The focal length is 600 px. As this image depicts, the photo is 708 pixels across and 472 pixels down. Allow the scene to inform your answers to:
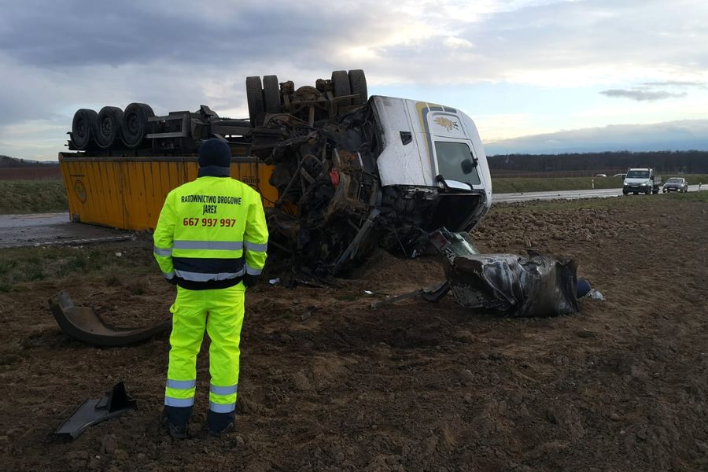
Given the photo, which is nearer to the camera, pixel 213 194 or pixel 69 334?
pixel 213 194

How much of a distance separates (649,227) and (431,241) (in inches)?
310

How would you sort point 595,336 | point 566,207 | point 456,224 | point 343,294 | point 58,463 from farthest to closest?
point 566,207
point 456,224
point 343,294
point 595,336
point 58,463

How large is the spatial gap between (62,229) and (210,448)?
1254 centimetres

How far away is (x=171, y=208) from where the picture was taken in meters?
3.40

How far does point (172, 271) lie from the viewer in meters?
3.48

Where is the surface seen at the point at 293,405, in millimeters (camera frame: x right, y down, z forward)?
(-398, 1106, 3916)

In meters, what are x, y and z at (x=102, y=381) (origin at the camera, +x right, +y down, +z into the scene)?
(-1.82, 1.05, 4.34)

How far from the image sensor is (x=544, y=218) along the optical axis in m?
14.1

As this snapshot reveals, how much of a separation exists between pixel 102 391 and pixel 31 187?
74.6 ft

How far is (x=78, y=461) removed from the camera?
308 cm

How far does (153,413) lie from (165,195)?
8.39 metres

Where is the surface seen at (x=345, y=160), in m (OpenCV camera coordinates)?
(-0.10, -0.94, 7.45)

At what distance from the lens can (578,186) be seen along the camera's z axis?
140ft

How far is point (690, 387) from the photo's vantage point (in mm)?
4000

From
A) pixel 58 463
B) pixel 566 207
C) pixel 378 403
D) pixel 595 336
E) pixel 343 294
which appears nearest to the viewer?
pixel 58 463

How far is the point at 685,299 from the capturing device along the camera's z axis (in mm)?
6750

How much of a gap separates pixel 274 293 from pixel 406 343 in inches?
99.4

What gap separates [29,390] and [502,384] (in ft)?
10.8

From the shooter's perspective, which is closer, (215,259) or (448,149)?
(215,259)

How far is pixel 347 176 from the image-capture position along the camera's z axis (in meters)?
7.22

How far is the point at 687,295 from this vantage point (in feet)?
22.7
